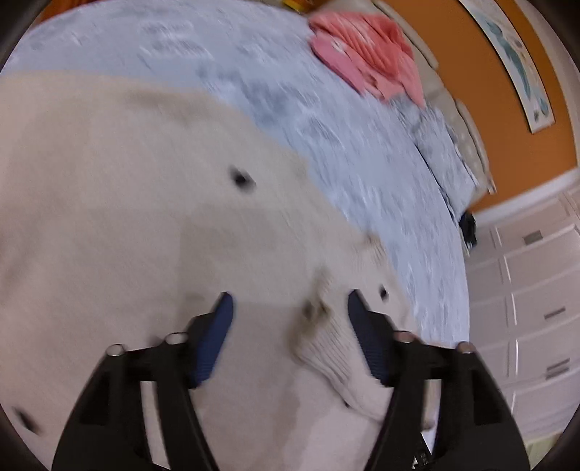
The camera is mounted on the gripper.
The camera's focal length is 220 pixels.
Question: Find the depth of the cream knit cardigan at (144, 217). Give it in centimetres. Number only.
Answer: 12.2

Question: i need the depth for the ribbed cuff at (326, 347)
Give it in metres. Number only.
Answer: 0.182

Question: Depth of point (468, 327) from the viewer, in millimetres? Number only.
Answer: 783

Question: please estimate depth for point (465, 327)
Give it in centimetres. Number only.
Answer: 72.6

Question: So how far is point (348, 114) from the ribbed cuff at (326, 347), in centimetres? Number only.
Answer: 47.1

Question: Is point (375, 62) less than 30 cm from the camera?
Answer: No

